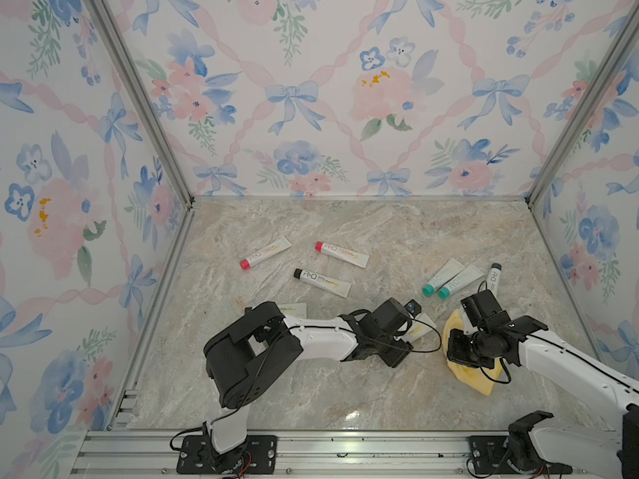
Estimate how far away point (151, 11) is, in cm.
81.9
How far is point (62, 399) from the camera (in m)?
0.712
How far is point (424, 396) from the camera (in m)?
0.837
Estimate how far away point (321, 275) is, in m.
1.044
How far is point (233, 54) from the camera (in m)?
0.899
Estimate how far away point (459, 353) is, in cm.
77.5
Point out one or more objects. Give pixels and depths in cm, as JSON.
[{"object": "black cap toothpaste tube", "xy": [338, 287], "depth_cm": 102.0}]
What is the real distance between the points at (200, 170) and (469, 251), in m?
0.891
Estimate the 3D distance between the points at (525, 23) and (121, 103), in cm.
100.2
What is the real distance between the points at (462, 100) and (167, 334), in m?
1.005
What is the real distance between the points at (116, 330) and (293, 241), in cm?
51.1
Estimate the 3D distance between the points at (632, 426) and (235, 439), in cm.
57.2
